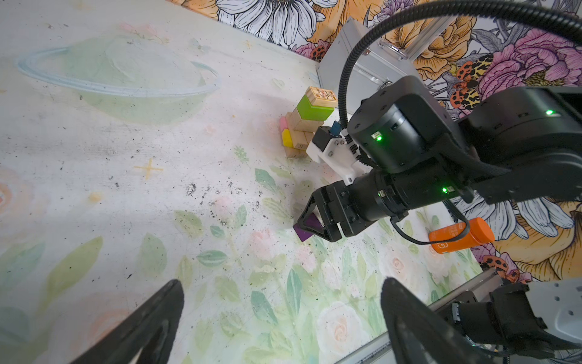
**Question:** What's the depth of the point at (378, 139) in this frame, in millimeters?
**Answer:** It's roughly 179 mm from the lens.

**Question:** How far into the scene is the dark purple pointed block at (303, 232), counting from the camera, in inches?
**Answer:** Depth: 13.6 in.

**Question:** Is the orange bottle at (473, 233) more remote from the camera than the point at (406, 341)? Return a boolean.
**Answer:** true

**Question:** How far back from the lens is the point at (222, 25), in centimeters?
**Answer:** 53.9 cm from the camera.

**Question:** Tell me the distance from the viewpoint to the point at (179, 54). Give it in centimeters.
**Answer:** 41.2 cm from the camera.

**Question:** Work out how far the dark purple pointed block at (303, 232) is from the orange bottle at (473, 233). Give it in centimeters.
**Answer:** Approximately 38.6 cm.

